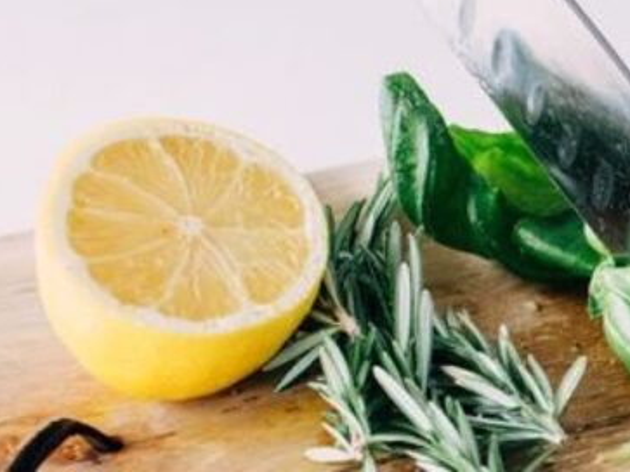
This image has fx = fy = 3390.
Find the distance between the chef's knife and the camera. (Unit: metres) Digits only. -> 0.801
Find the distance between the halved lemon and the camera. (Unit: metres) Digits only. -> 0.792
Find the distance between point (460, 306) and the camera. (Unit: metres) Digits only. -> 0.830
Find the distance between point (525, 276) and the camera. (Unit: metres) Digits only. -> 0.836
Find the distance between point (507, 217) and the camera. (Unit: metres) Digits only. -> 0.834
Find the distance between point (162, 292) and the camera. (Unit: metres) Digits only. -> 0.781
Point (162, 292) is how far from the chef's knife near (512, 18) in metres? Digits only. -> 0.104
